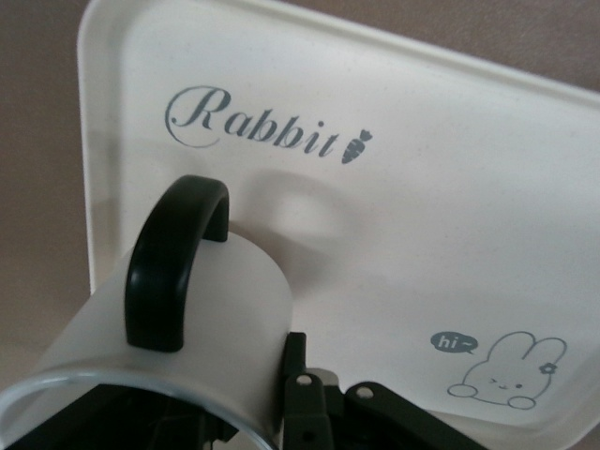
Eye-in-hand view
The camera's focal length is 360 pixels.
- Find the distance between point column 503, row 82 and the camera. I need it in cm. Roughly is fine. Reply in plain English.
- From where the picture was taken, point column 503, row 82 is about 14 cm away.
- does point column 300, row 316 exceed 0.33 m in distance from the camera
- No
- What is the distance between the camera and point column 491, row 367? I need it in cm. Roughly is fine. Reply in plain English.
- In this image, the depth of point column 491, row 367 is roughly 22 cm.
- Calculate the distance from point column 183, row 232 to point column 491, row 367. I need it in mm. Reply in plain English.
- The distance from point column 183, row 232 to point column 491, row 367 is 207 mm.
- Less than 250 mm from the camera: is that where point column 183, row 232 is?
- Yes
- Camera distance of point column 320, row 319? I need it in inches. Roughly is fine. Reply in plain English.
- Measured from the camera, point column 320, row 319 is 8 in away.
